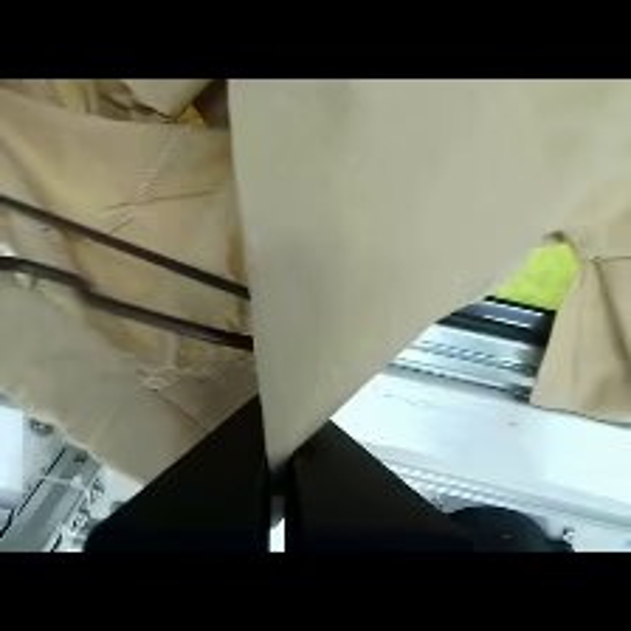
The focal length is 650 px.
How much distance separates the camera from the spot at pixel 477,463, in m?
0.483 m.

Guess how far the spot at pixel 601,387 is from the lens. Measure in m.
0.437 m.

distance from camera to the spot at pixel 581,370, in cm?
43.8 cm.

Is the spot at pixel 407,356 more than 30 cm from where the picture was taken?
Yes.

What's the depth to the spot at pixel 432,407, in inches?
18.5 in.

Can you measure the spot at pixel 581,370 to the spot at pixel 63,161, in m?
0.362 m.

